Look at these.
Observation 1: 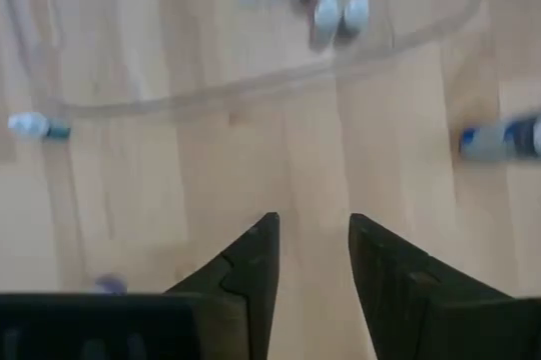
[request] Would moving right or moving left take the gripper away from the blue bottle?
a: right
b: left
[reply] b
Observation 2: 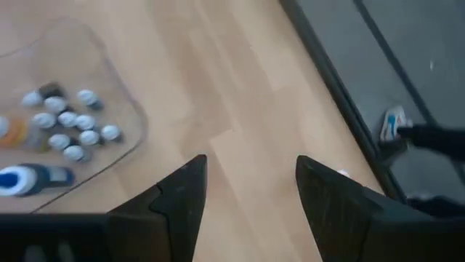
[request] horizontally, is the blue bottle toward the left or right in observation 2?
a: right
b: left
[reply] b
